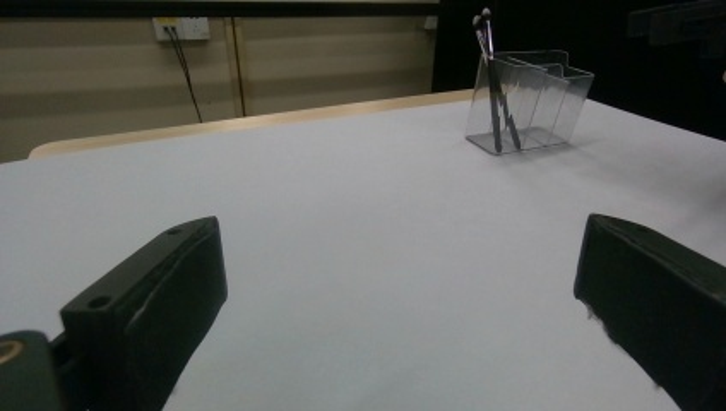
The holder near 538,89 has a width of 13 cm.
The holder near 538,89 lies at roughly 40 cm from the camera.
